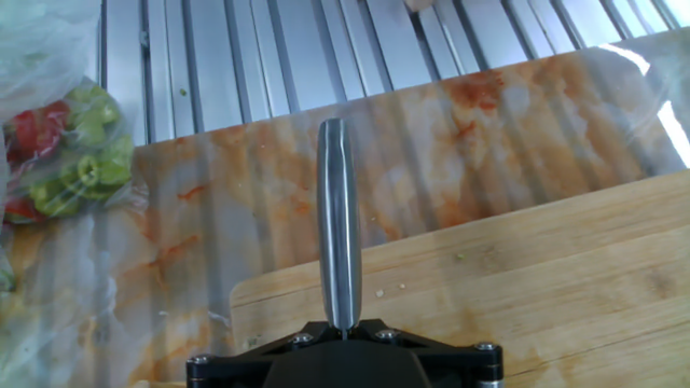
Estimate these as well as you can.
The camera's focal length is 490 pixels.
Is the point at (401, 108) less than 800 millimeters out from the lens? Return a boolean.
true
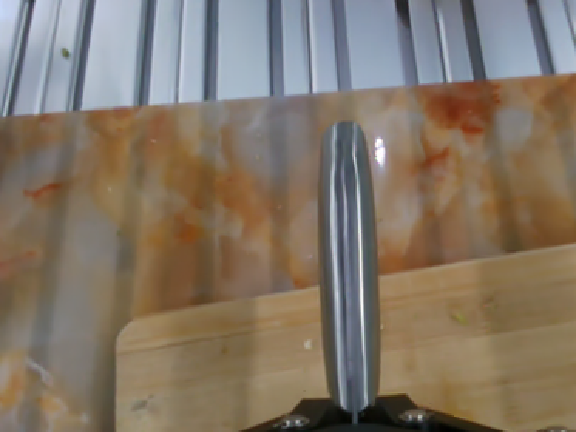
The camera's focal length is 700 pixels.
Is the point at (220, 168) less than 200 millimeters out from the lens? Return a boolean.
false
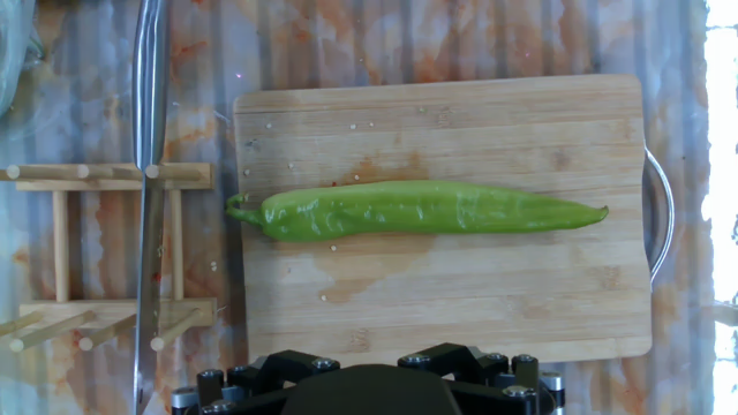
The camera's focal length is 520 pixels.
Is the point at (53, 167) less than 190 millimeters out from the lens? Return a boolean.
false
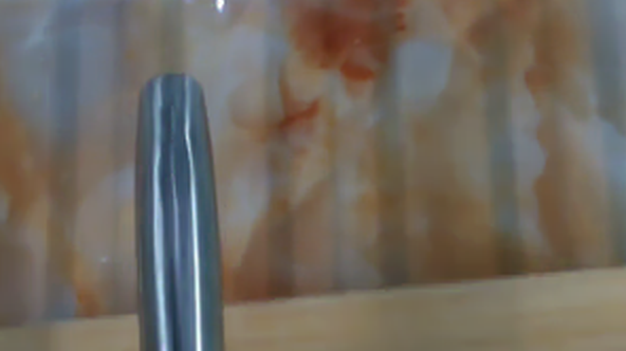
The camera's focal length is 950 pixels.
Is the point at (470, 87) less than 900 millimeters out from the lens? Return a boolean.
true
